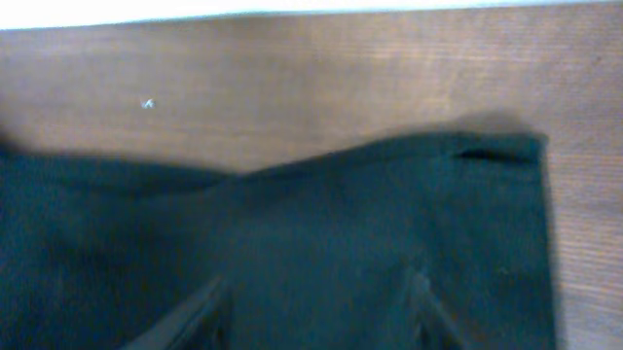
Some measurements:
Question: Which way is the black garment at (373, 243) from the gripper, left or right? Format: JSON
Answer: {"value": "right"}

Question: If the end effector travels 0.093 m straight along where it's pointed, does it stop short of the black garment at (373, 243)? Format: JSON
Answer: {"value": false}

